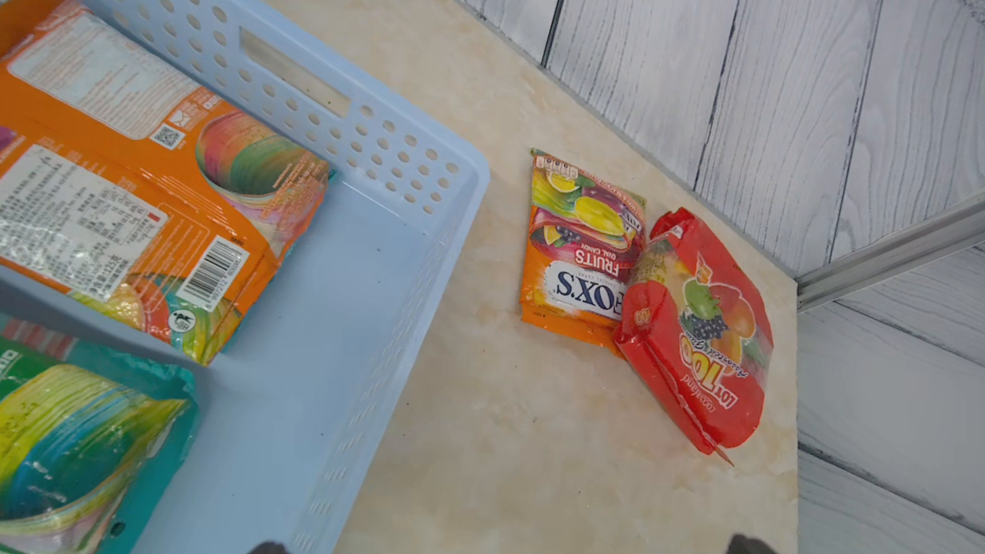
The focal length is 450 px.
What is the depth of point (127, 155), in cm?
23.4
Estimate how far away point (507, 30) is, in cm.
47.1
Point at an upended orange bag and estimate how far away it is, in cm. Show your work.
Position in the image: (59, 155)
Opposite edges: (23, 272), (163, 60)
Size in the image = sqrt((163 - 23)**2 + (272 - 60)**2) = 254 px
Real size ~ 12.5 cm
Depth = focal length * real size / size in the image = 450 * 12.5 / 254 = 22.1 cm
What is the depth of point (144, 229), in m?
0.231
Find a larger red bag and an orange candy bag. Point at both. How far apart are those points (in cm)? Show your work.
Larger red bag: pixel (694, 338), depth ~ 35.0 cm
Orange candy bag: pixel (586, 217), depth ~ 39.1 cm
Difference across the image ~ 12.0 cm
Depth difference = 39.1 - 35.0 = 4.1 cm
Total distance = sqrt(difference across the image**2 + depth difference**2) = sqrt(12.0**2 + 4.1**2) = 12.7 cm
